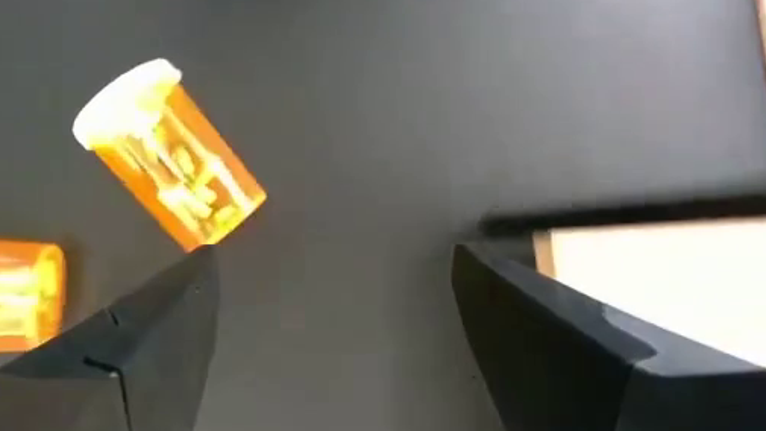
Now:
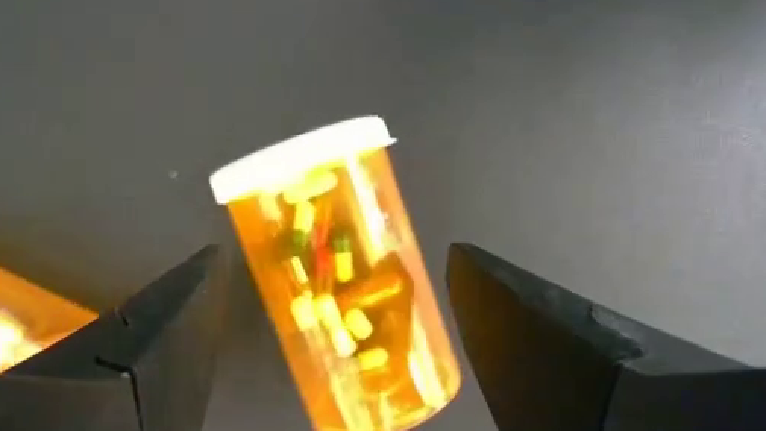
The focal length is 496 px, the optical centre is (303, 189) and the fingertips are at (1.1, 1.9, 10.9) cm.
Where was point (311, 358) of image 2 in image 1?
[184, 227]
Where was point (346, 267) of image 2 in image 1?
[188, 165]
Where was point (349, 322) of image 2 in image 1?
[200, 195]
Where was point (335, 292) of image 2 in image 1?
[186, 181]
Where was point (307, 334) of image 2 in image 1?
[176, 213]
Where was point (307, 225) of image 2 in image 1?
[154, 148]
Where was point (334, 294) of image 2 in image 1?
[185, 183]
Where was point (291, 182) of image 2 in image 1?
[133, 123]
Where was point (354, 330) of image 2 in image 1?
[204, 199]
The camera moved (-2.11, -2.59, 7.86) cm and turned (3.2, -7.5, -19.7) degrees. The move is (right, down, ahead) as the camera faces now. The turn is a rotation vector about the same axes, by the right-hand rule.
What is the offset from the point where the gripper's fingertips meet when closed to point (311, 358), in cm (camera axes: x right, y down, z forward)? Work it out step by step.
Match in image 1: (184, 227)
Lens distortion: small
Corrected for the turn = (184, 227) rotated by (-3.2, 7.5, 19.7) degrees = (239, 223)
Disparity in y = 223 − 358 = -135 px
Pixels from centre = 223 − 189 = 34 px
Depth = (focal length × move down − pixels from centre × move ahead) ÷ disparity = (496 × (-2.59) − 34 × 7.86) ÷ (-135) = (-1284.64 − 267.24) ÷ (-135) = -1551.88 ÷ (-135) = 11.5 cm
Right of the camera = (x − centre x) × depth ÷ focal length = (311 − 303) × 11.5 ÷ 496 = 0.2 cm
Down from the camera = (y − centre y) × depth ÷ focal length = (358 − 189) × 11.5 ÷ 496 = 3.9 cm
From the fingertips = (right, down, depth) − fingertips = (0.2, 3.9, 11.5) − (1.1, 1.9, 10.9) = (-0.9, 2.0, 0.6) cm
Between the fingers? no
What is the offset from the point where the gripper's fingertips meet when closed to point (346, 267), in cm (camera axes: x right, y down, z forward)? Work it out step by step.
Match in image 1: (188, 165)
Lens distortion: small
Corrected for the turn = (188, 165) rotated by (-3.2, 7.5, 19.7) degrees = (263, 167)
Disparity in y = 167 − 267 = -100 px
Pixels from centre = 167 − 189 = -22 px
Depth = (focal length × move down − pixels from centre × move ahead) ÷ disparity = (496 × (-2.59) − (-22) × 7.86) ÷ (-100) = (-1284.64 − (-172.92)) ÷ (-100) = -1111.72 ÷ (-100) = 11.1 cm
Right of the camera = (x − centre x) × depth ÷ focal length = (346 − 303) × 11.1 ÷ 496 = 1.0 cm
Down from the camera = (y − centre y) × depth ÷ focal length = (267 − 189) × 11.1 ÷ 496 = 1.7 cm
From the fingertips = (right, down, depth) − fingertips = (1.0, 1.7, 11.1) − (1.1, 1.9, 10.9) = (-0.1, -0.2, 0.2) cm
Between the fingers? yes
